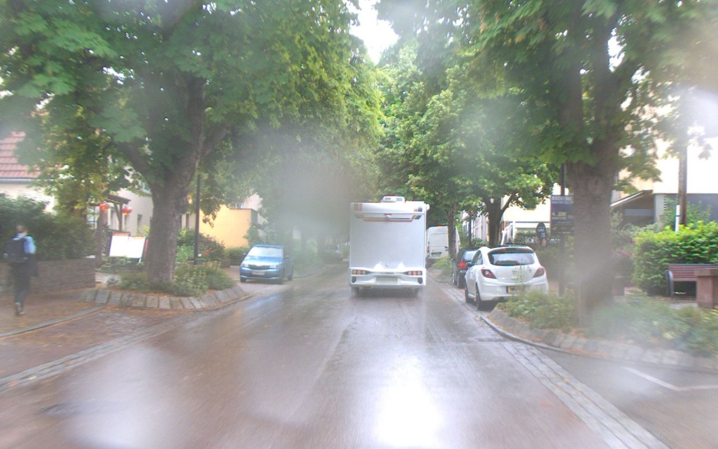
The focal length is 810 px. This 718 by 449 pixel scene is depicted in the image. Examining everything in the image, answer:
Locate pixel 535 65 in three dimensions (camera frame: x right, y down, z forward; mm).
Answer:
(2906, -2501, 13317)

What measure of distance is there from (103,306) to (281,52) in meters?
6.41

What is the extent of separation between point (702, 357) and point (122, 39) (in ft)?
41.5

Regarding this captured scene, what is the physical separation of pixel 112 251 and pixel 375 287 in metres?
13.1

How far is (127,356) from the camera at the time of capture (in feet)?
36.8

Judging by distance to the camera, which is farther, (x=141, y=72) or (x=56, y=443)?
(x=141, y=72)

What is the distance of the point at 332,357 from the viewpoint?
1112 cm

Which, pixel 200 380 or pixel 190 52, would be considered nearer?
pixel 200 380

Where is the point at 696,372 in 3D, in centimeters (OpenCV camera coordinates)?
(411, 172, 965)

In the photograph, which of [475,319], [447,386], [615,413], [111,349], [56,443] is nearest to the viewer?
[56,443]

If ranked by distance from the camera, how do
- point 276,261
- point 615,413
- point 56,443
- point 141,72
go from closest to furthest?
point 56,443 → point 615,413 → point 141,72 → point 276,261

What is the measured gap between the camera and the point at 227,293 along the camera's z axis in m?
21.6

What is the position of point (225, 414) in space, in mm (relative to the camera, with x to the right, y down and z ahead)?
(-1188, 1628, 7362)

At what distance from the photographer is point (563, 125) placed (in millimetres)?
13103

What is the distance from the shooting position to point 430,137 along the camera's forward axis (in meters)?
31.6

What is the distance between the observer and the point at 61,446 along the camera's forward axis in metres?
6.25

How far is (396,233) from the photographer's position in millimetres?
23026

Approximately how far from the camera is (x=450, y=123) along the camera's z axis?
3077 cm

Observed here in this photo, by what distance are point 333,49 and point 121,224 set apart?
19.5 meters

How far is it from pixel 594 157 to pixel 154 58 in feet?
31.8

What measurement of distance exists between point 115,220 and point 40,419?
107ft

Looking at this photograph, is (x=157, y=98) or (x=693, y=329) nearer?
(x=693, y=329)

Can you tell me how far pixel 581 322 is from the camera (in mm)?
12949
